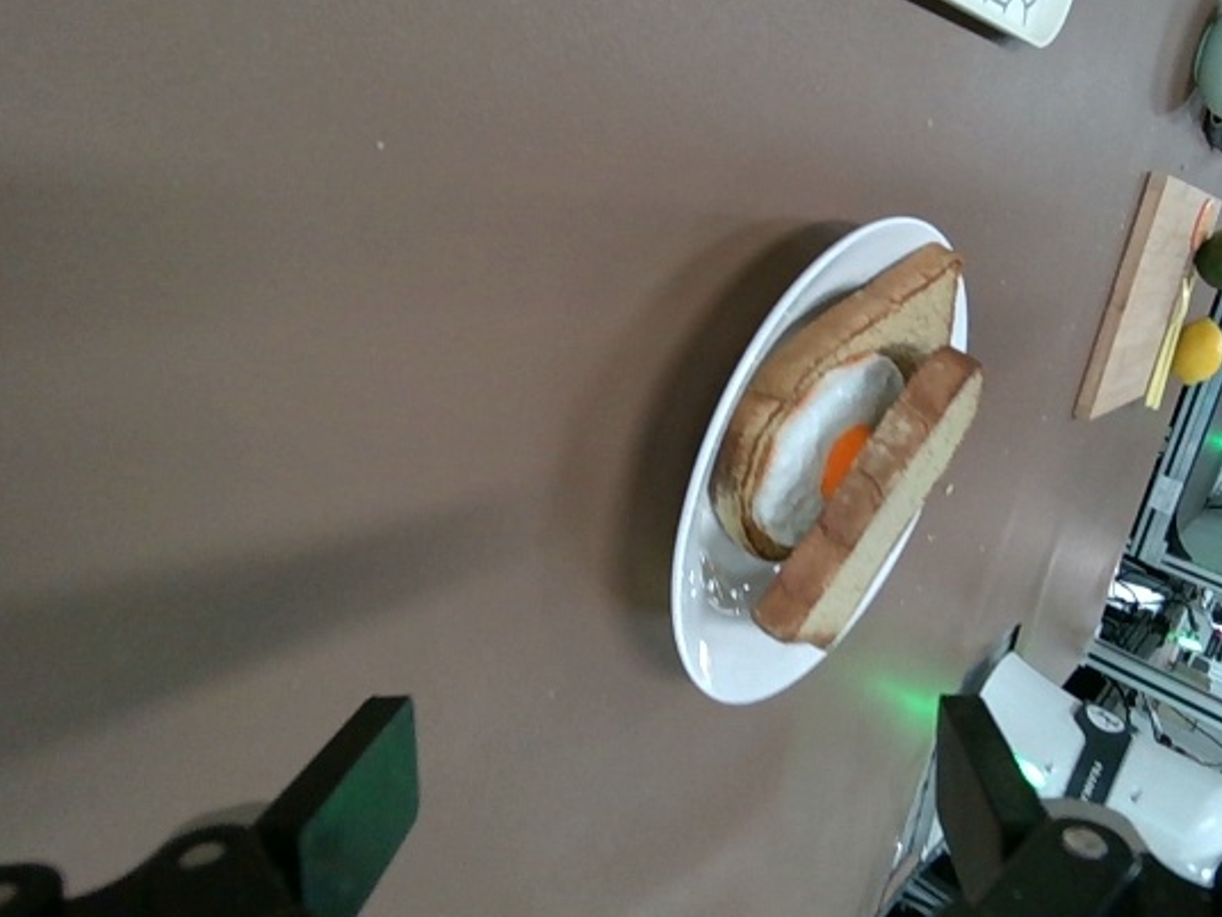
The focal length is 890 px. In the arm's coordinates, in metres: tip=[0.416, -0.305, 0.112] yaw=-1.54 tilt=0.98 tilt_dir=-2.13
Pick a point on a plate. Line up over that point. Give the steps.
Plate: pixel (732, 646)
Going straight down, the gripper lands at: (348, 478)
Offset right in the image ≈ 0.117 m
Offset up in the image ≈ -0.150 m
Image right, in the arm's axes = (cos(yaw), sin(yaw)) = (cos(-1.54), sin(-1.54)) = (0.031, -1.000)
Image up, in the arm's axes = (-sin(yaw), cos(yaw)) = (1.000, 0.031)
Move = offset right × image right + offset up × image up = 0.117 × (0.031, -1.000) + (-0.150) × (1.000, 0.031) = (-0.146, -0.122) m
Target = tip + move = (0.416, -0.305) + (-0.146, -0.122) = (0.270, -0.427) m
Distance to move = √((-0.146)² + (-0.122)²) = 0.190 m
Lined up before the move (within 0.02 m)? 0.190 ≥ 0.02, so no
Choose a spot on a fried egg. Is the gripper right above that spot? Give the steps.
Fried egg: pixel (821, 459)
Going straight down, the gripper lands at: (348, 478)
Offset right in the image ≈ 0.160 m
Offset up in the image ≈ -0.072 m, after correcting for the viewing angle (in raw pixels, the point is above the landing spot)
Image right, in the arm's axes = (cos(yaw), sin(yaw)) = (cos(-1.54), sin(-1.54)) = (0.031, -1.000)
Image up, in the arm's axes = (-sin(yaw), cos(yaw)) = (1.000, 0.031)
Move = offset right × image right + offset up × image up = 0.160 × (0.031, -1.000) + (-0.072) × (1.000, 0.031) = (-0.067, -0.162) m
Target = tip + move = (0.416, -0.305) + (-0.067, -0.162) = (0.349, -0.467) m
Distance to move = √((-0.067)² + (-0.162)²) = 0.175 m
Lined up (within 0.02 m)? 0.175 ≥ 0.02, so no
